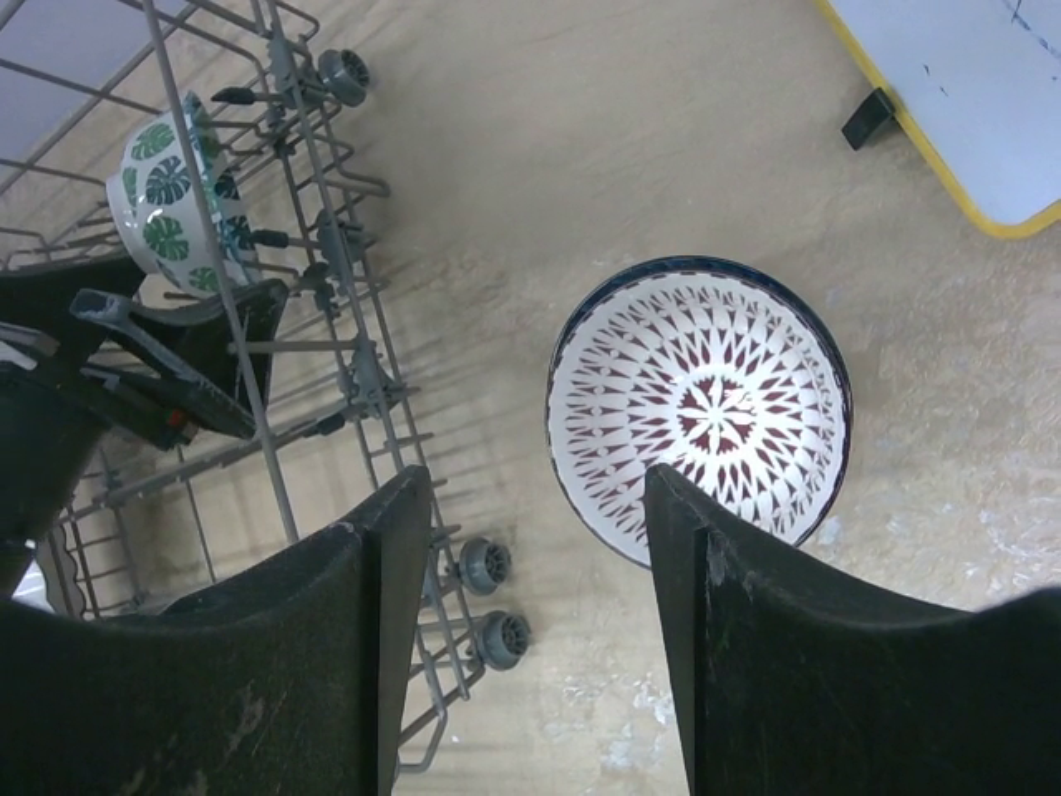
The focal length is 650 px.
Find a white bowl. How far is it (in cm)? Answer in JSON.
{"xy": [163, 232], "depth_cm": 32.6}
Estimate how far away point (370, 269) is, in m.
0.453
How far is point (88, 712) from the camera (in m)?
0.042
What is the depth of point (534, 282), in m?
0.397
